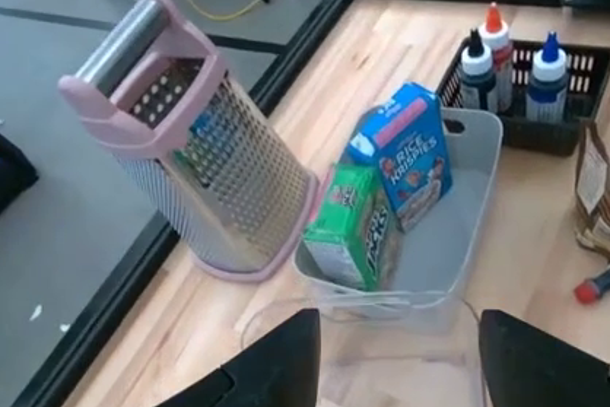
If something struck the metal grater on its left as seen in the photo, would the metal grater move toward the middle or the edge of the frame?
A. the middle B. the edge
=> A
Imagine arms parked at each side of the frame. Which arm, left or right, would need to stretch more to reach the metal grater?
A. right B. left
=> A
